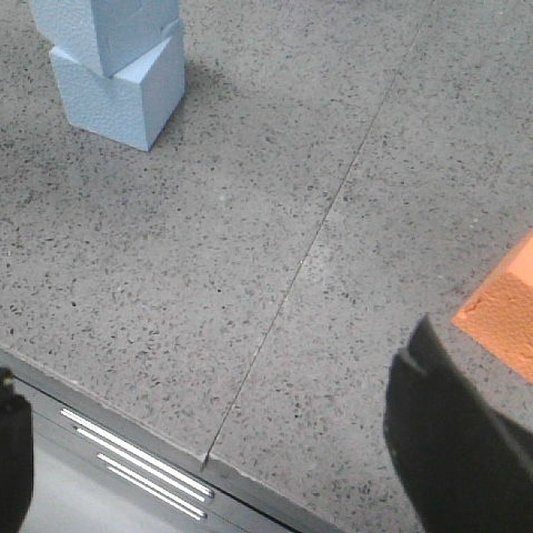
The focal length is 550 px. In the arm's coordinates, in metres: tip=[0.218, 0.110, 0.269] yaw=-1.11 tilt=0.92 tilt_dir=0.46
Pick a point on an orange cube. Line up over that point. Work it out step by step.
Orange cube: pixel (505, 315)
Going straight down, the gripper lands at: (209, 508)
Error right in the picture ≈ 0.146 m
Error up in the picture ≈ 0.080 m
Picture right, in the arm's axes = (cos(yaw), sin(yaw)) = (cos(-1.11), sin(-1.11)) = (0.445, -0.896)
Picture up, in the arm's axes = (-sin(yaw), cos(yaw)) = (0.896, 0.445)
Move = error right × picture right + error up × picture up = 0.146 × (0.445, -0.896) + 0.080 × (0.896, 0.445) = (0.137, -0.095) m
New position = tip + move = (0.218, 0.110) + (0.137, -0.095) = (0.355, 0.015) m
Length of the move = √(0.137² + (-0.095)²) = 0.167 m
Already lined up (within 0.02 m)? 0.167 ≥ 0.02, so no
